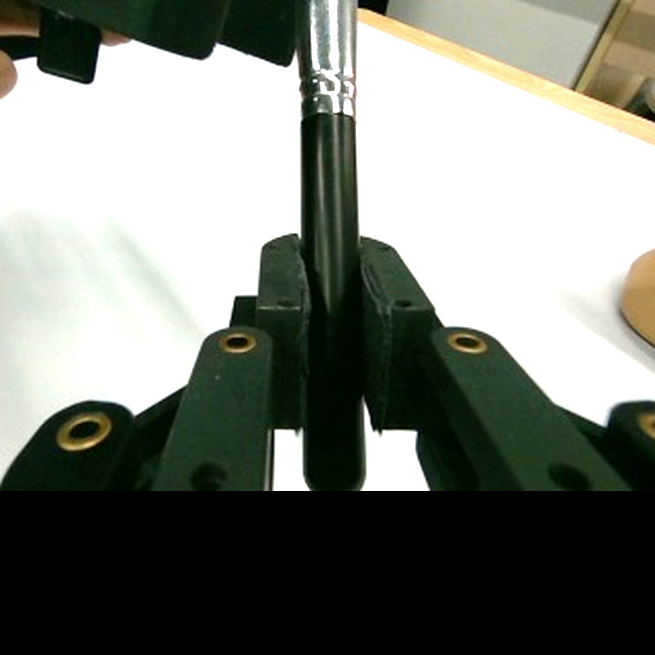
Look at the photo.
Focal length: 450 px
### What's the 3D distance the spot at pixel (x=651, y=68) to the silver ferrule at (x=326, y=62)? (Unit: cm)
151.5 centimetres

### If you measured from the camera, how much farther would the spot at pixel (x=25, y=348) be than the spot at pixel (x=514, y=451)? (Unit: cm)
14.2 centimetres

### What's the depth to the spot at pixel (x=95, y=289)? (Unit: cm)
21.9 centimetres

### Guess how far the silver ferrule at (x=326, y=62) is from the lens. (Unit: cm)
7.9 centimetres

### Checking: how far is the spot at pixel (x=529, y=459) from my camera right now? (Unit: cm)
4.7 centimetres

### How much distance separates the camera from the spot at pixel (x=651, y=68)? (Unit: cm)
125.3 centimetres

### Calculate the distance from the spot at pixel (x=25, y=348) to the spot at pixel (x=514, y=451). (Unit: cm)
21.4 centimetres

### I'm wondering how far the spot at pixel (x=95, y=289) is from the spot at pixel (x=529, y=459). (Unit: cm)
22.1 centimetres

